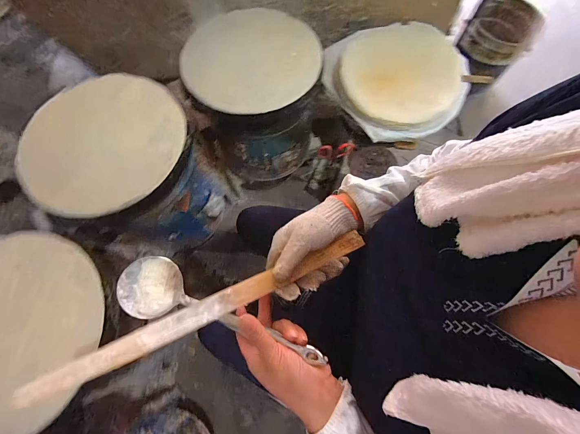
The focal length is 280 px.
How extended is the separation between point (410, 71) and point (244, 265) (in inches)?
41.65

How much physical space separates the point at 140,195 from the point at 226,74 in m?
0.39

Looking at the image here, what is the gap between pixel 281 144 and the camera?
3.022 feet

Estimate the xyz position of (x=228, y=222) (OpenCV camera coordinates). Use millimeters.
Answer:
(-303, 27, 1348)

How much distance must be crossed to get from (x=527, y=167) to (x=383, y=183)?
214 mm

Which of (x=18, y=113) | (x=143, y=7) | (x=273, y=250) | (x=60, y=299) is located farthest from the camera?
(x=18, y=113)

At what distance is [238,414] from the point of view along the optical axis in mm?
1095

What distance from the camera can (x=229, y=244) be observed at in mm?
1334

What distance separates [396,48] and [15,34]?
4.838 feet

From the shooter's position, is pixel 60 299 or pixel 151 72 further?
pixel 151 72

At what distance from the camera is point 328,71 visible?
93.0cm

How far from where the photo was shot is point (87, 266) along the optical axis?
57.3 centimetres

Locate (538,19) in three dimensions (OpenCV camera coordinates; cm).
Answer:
(116.0, -92.4, 128.4)

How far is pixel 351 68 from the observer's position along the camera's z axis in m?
0.96

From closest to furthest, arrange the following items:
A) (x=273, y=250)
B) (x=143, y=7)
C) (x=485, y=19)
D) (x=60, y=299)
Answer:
1. (x=273, y=250)
2. (x=60, y=299)
3. (x=143, y=7)
4. (x=485, y=19)

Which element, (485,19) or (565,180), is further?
(485,19)

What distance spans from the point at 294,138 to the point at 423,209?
957 millimetres

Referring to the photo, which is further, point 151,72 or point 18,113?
point 151,72

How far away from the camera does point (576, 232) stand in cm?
17.3

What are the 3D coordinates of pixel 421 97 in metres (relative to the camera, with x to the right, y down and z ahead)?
(0.473, -0.432, 0.993)

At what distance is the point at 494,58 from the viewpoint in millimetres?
1311

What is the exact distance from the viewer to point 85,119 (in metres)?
0.63

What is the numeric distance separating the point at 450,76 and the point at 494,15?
64.3 cm
